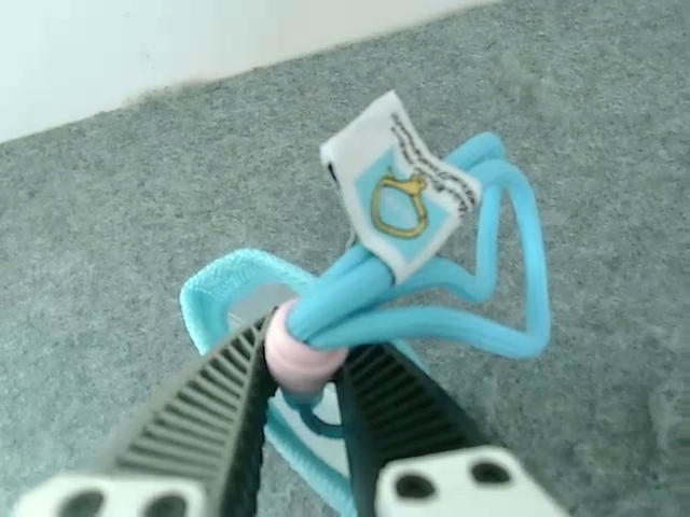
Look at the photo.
Input: Camera distance of pixel <617, 394>? A rough figure will do.
Output: 273 mm
Input: What distance separates pixel <593, 358> from the camera? A rough figure will do.
Output: 279 mm
Input: Depth comparison between pixel <421, 391> and pixel <299, 59>: which is farther?
Output: pixel <299, 59>
